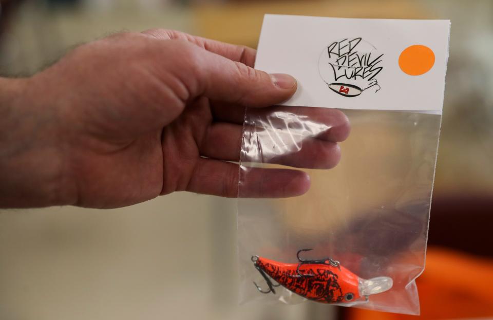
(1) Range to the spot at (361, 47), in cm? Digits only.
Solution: 34.1
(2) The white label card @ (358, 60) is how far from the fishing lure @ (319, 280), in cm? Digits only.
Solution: 11.9
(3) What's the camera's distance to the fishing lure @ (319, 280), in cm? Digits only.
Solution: 31.6
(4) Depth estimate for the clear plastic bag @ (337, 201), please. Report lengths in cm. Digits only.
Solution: 34.0
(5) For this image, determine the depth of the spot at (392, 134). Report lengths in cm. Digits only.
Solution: 33.8
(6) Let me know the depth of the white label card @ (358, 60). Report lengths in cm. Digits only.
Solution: 33.7
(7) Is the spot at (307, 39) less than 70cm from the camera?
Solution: yes
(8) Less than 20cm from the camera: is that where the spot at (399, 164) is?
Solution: no
